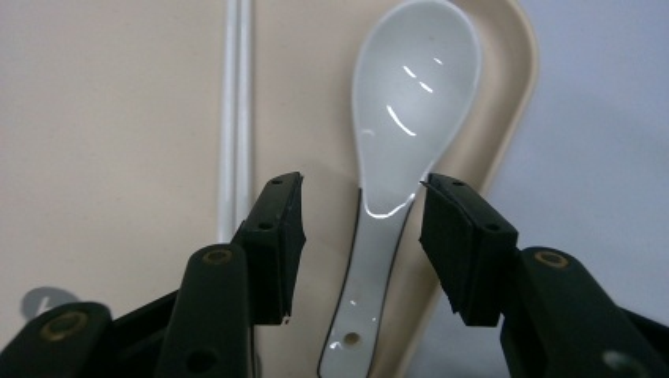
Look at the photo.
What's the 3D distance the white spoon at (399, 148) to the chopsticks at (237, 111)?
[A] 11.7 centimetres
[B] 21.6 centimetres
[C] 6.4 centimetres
[C]
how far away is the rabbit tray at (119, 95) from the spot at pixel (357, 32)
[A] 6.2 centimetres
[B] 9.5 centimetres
[B]
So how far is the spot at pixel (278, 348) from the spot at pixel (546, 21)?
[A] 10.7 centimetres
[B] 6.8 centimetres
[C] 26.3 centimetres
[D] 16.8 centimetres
[D]
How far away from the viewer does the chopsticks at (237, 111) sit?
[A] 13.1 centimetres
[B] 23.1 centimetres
[A]
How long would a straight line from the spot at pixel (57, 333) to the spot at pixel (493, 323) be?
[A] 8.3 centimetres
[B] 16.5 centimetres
[A]
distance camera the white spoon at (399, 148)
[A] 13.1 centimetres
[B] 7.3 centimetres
[A]
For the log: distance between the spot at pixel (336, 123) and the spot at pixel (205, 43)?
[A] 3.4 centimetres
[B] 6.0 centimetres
[B]
